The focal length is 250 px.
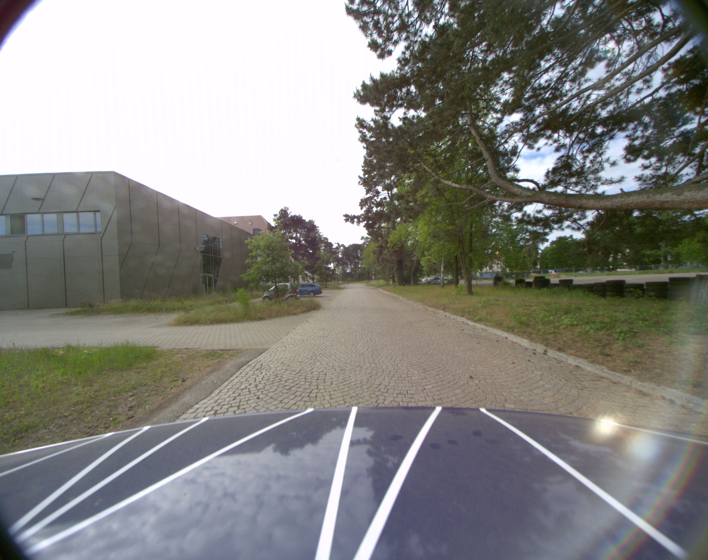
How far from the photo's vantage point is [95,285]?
18.4 m

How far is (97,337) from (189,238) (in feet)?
68.8

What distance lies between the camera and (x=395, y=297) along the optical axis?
2246 cm

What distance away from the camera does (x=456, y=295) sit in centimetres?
1558

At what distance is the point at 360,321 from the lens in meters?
9.91

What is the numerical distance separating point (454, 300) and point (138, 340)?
13.4m

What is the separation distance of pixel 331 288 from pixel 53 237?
108 ft

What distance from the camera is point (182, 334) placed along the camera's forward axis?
28.1ft

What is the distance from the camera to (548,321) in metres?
6.92

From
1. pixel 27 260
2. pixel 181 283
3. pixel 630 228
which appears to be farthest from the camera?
pixel 181 283

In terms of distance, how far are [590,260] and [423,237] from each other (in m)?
7.10

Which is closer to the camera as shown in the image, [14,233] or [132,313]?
[132,313]

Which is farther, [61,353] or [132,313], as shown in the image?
[132,313]

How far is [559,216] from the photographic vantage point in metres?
11.0

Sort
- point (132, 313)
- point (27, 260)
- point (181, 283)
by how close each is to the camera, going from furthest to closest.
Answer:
1. point (181, 283)
2. point (27, 260)
3. point (132, 313)

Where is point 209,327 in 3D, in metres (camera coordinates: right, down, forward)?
(-5.76, 1.74, 9.78)

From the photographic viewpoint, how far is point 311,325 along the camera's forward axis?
9.72 metres

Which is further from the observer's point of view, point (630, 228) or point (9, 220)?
point (9, 220)

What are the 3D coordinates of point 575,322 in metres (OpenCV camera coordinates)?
(6.06, 1.08, 6.83)

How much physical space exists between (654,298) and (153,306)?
24.8m

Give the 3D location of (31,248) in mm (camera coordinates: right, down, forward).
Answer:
(-23906, -2555, 18322)

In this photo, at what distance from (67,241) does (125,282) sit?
192 inches

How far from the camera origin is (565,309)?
8.50 m
